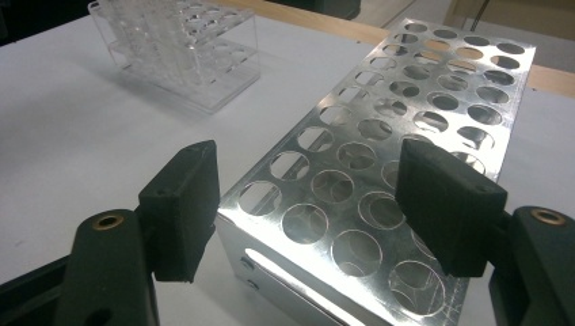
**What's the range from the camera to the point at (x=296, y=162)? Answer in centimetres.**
Maybe 14.7 cm.

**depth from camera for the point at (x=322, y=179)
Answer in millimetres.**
I'd say 138 mm.

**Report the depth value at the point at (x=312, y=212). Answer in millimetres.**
Estimated at 126 mm.

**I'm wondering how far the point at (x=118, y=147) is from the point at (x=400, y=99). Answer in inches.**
~9.3 in

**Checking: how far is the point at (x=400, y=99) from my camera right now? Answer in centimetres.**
The point at (x=400, y=99) sits about 17.9 cm away.

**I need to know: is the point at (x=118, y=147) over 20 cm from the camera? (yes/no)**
yes

